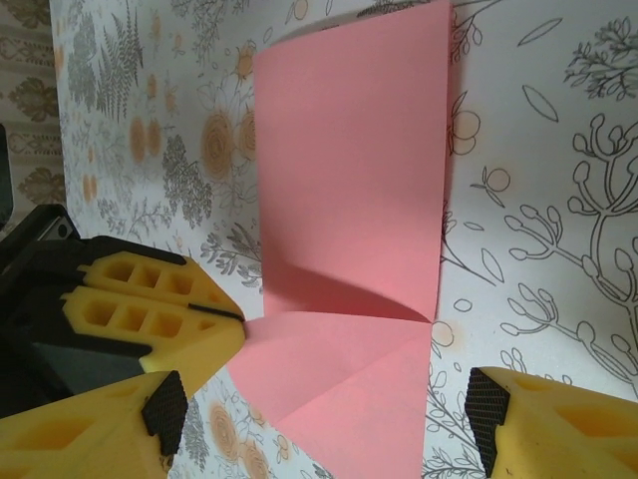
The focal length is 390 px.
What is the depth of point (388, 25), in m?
0.138
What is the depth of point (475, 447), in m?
0.129
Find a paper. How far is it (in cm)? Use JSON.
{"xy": [351, 97], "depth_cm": 15.2}
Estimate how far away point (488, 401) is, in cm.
8.3
